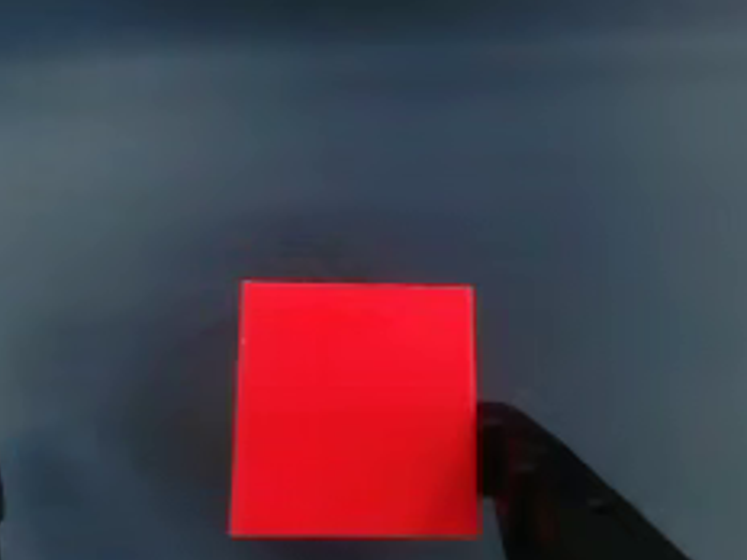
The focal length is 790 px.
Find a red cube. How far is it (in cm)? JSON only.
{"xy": [359, 374], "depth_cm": 11.0}
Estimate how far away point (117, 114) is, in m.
0.135
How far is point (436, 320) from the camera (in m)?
0.113
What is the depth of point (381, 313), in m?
0.113
